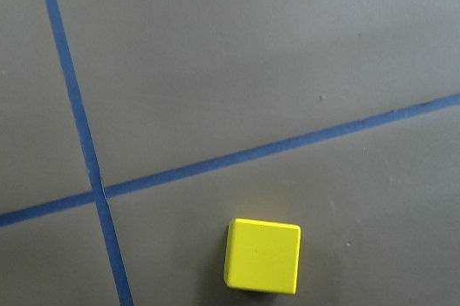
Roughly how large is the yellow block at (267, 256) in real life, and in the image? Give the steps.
True span ≈ 5.3 cm
Opposite edges: (226, 253), (299, 259)
Span in the image = √((299 − 226)² + (259 − 253)²) = 73 px
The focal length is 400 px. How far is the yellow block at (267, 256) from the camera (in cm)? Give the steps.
Distance = focal length × true span ÷ span in the image = 400 × 5.3 ÷ 73 = 29.0 cm
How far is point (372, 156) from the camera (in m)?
0.355
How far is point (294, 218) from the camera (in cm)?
34.2
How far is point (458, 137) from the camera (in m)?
0.364
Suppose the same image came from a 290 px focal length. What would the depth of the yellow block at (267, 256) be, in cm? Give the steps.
Distance = focal length × true span ÷ span in the image = 290 × 5.3 ÷ 73 = 21.1 cm
